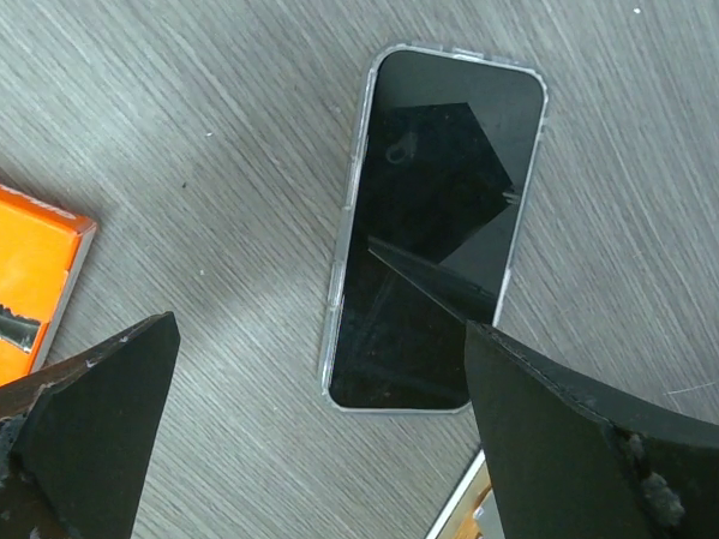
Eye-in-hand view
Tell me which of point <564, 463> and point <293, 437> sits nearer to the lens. point <564, 463>
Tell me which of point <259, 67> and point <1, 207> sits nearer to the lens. point <1, 207>
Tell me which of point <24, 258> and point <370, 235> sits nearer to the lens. point <24, 258>
